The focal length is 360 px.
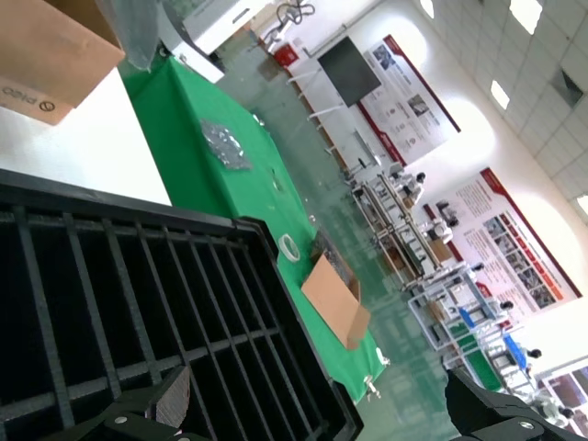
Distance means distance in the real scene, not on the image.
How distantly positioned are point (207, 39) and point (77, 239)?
3.191m

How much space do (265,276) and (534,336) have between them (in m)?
6.558

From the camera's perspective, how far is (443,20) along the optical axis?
20.709ft

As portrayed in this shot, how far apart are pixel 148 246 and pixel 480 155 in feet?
22.345

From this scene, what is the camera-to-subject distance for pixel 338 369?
3.254 ft

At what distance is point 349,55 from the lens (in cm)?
648.1

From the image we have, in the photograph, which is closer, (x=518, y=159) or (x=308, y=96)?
(x=518, y=159)

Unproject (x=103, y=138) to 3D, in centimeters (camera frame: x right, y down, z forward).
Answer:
(-33.8, -14.9, 62.7)

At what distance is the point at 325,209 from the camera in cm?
484.9

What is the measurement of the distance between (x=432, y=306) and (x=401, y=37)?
4.916 metres

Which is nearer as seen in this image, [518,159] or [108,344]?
[108,344]

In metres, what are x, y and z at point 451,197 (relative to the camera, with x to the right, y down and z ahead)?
(2.698, -0.432, 6.222)

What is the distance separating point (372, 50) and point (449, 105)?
1.720 meters

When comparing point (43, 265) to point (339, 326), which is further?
point (339, 326)

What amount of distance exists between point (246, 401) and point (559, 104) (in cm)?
603.1

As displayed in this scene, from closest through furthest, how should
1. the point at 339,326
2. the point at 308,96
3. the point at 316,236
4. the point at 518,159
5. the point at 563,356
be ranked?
the point at 339,326 → the point at 316,236 → the point at 563,356 → the point at 518,159 → the point at 308,96

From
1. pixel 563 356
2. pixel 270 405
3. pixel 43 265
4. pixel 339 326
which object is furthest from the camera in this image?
pixel 563 356

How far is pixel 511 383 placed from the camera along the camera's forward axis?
5285 mm

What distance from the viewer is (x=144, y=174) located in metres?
0.669

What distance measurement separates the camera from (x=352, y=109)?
662.5 centimetres

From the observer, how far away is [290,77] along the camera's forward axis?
6883 mm

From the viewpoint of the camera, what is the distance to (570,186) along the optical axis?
5.709 metres

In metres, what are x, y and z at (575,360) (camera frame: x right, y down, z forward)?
(4.259, 2.099, 5.419)
